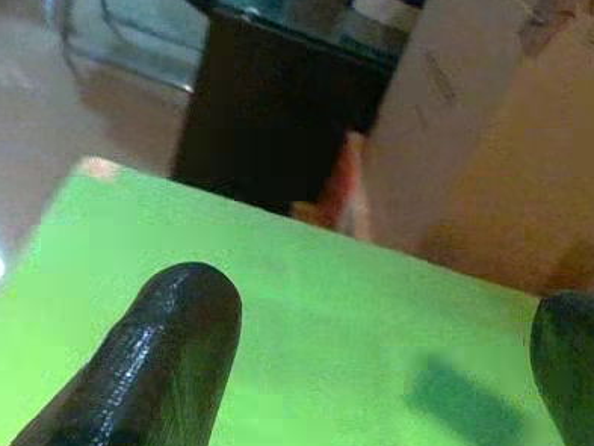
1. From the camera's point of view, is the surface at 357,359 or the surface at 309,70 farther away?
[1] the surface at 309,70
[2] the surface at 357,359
[1]
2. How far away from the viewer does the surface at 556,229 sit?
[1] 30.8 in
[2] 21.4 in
[2]
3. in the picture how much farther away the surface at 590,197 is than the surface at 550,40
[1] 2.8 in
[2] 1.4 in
[1]
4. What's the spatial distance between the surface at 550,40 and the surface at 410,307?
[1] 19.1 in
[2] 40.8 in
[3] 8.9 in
[3]
